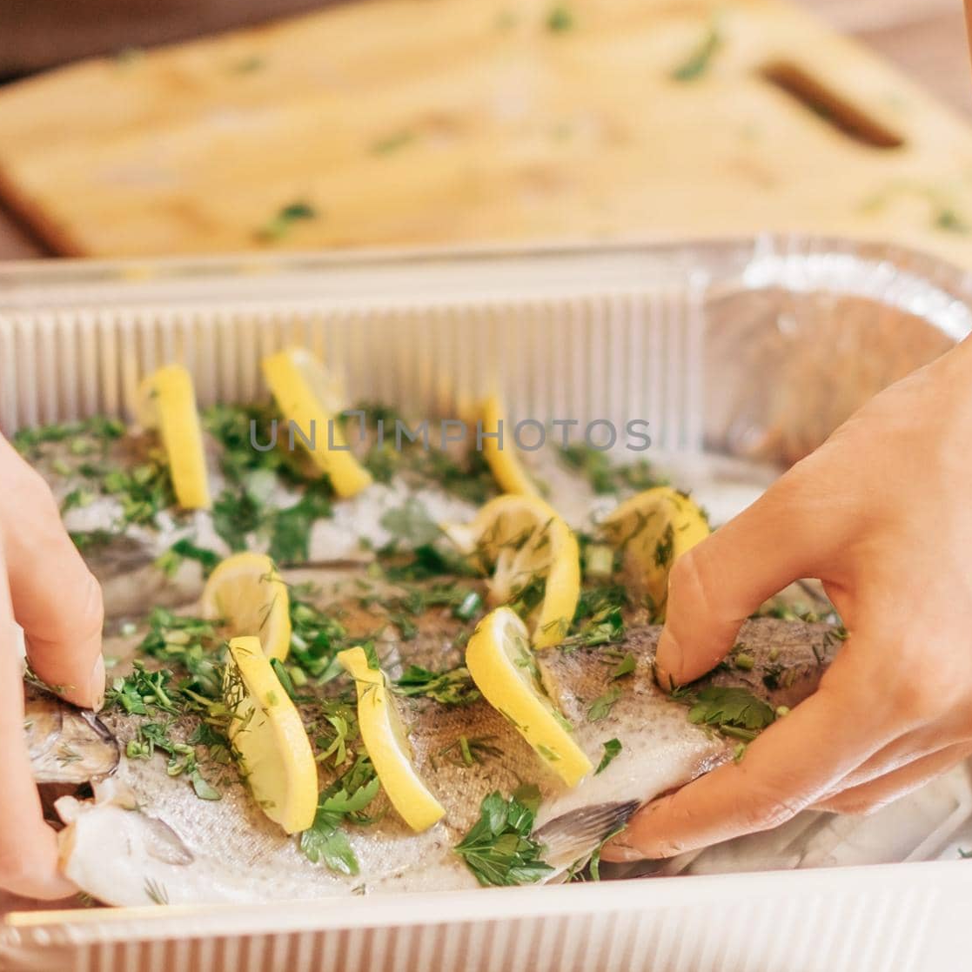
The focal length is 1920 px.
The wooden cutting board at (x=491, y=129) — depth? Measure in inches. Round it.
29 in
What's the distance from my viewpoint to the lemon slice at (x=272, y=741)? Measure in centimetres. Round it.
46 cm
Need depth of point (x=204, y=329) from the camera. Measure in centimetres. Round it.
59 cm
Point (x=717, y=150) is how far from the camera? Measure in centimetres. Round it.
73 cm
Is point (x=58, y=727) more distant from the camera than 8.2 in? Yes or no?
yes
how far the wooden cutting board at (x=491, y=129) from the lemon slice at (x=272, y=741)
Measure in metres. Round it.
0.35 m
